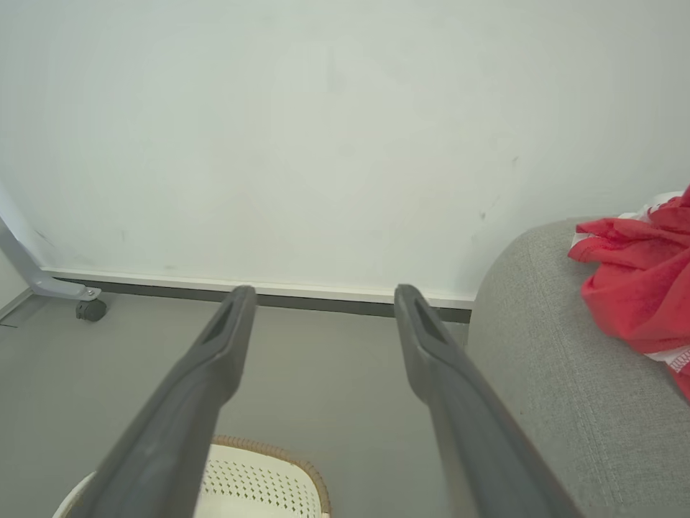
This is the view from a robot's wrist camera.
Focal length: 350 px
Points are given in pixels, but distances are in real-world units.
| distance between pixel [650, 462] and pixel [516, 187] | 42.3 cm |
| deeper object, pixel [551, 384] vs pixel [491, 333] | pixel [491, 333] |
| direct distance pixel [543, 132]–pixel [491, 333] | 29.2 cm |
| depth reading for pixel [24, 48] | 57.3 cm |
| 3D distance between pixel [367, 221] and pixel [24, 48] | 65.4 cm |
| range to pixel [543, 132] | 49.3 cm |
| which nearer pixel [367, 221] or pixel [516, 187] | pixel [516, 187] |
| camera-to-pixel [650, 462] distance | 19.6 cm |
